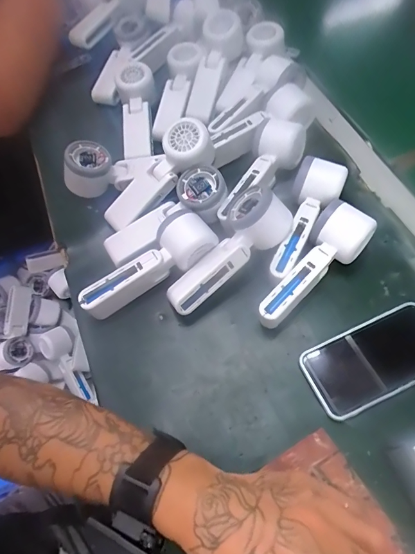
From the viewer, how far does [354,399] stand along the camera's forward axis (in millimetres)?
369

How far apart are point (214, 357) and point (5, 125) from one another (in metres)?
0.541

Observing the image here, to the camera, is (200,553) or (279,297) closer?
(200,553)

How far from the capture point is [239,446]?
0.369 meters

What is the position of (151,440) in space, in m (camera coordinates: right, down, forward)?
(-0.045, 0.133, 0.306)

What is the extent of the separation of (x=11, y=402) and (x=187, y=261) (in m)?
0.218

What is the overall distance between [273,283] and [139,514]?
0.792 feet

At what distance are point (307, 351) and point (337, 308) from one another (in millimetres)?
60

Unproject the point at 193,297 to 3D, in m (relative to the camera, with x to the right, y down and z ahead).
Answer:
(-0.015, 0.023, 0.406)

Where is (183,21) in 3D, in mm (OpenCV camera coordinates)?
(-40, -425, 628)

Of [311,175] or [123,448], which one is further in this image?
[311,175]

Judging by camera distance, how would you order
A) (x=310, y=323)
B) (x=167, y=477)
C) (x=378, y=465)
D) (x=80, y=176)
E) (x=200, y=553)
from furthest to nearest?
(x=80, y=176), (x=310, y=323), (x=378, y=465), (x=167, y=477), (x=200, y=553)

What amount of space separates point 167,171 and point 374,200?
0.257 m

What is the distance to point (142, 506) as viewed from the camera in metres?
0.270

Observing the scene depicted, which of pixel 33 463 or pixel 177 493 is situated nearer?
pixel 177 493

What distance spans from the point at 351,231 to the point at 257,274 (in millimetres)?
110

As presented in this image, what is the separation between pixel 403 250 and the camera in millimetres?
440

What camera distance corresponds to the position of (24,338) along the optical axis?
2.421 ft

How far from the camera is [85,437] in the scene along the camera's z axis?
0.303 m

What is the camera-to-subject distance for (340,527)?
246 millimetres

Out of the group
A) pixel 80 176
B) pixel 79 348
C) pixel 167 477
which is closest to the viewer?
pixel 167 477

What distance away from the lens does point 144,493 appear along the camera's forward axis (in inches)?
10.55

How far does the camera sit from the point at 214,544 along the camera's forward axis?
24.5cm
